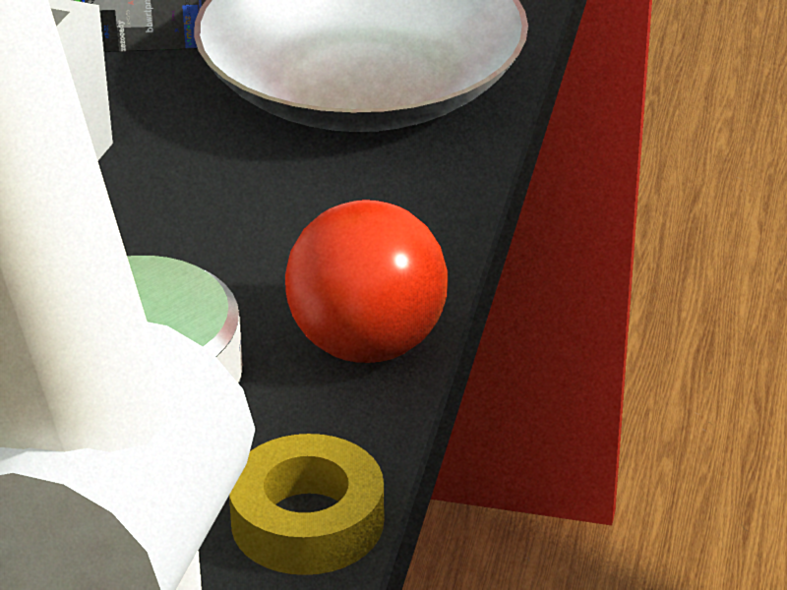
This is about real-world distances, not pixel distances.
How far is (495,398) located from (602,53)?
333 mm

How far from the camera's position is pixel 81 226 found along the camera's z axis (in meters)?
0.567

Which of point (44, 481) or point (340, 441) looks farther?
point (340, 441)

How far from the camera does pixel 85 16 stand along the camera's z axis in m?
0.989

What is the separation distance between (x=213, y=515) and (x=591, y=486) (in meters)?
1.156

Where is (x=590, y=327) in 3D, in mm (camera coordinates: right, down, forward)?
(152, 25, 1674)

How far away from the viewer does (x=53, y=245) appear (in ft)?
1.846

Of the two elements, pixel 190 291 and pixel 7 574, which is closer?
pixel 7 574

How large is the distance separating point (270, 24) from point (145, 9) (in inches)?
2.49

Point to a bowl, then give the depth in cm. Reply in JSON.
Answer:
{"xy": [360, 56], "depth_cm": 109.8}

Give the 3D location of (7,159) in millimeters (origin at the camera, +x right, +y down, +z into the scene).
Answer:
(-97, -34, 546)

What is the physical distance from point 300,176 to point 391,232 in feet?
0.516

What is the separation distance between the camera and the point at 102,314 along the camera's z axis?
1.904 feet

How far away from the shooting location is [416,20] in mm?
1115

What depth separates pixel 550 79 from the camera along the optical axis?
109.0 centimetres

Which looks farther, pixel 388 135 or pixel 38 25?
pixel 388 135

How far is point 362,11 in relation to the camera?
112.1cm

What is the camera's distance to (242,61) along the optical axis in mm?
1077
